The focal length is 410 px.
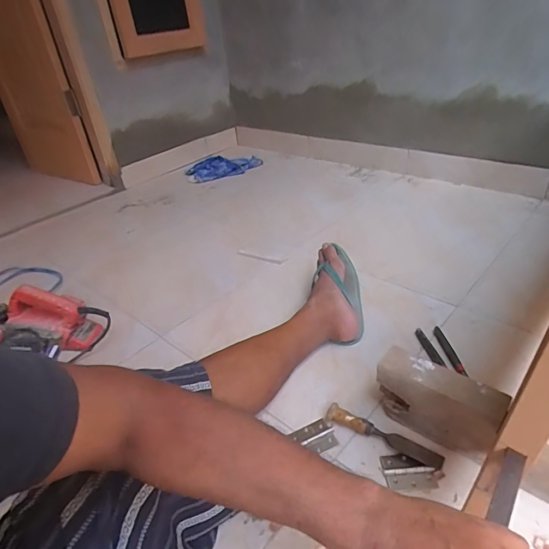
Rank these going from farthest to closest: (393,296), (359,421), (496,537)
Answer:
(393,296)
(359,421)
(496,537)

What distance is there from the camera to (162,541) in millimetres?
499

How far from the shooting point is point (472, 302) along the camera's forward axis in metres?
0.962

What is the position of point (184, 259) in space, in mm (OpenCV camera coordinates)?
(-283, -47, 1301)

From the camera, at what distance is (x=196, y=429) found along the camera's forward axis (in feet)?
1.140

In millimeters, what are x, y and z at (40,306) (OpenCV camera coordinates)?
(-544, 76, 959)

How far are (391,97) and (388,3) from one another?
1.004 ft

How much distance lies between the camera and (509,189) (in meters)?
1.424

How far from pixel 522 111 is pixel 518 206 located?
29.7cm

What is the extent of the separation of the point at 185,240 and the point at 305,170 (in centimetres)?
75.5

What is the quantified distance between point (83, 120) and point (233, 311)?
1.481 meters

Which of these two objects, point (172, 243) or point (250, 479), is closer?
point (250, 479)

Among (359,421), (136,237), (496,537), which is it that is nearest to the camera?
(496,537)

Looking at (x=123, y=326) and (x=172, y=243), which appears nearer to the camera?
(x=123, y=326)

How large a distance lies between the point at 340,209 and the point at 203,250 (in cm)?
49.8

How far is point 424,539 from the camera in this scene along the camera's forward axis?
30.2cm

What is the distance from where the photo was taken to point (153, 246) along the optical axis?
1344 mm

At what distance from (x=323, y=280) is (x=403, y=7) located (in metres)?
1.060

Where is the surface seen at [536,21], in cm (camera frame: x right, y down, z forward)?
(74.1, -71.8, 116.8)

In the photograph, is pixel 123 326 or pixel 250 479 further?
pixel 123 326

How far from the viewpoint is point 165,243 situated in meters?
1.351

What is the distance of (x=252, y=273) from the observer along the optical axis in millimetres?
1193

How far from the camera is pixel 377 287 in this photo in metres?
1.023
